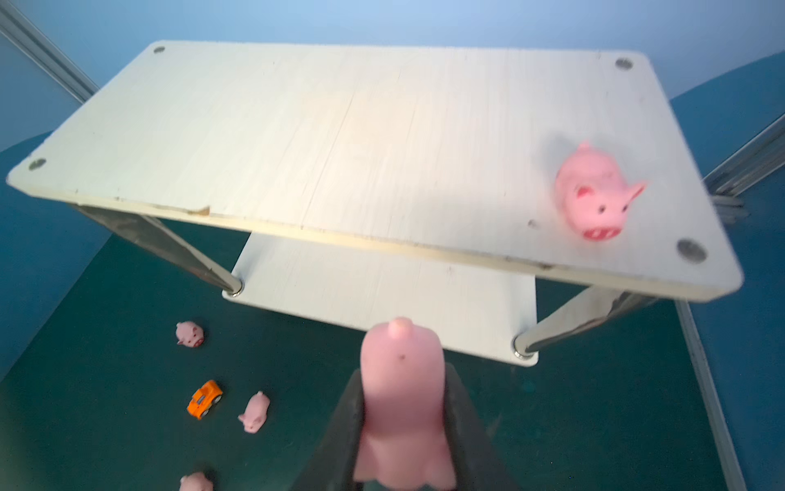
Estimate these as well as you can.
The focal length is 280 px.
Which is the shorter object by length in real life, the top board at column 399, row 150 or the pink pig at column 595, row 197?
A: the pink pig B: the top board
Answer:
A
Compared to the top board at column 399, row 150, does the pink pig lie to the left or the right in this wrist-camera image?
A: left B: right
Answer:
B
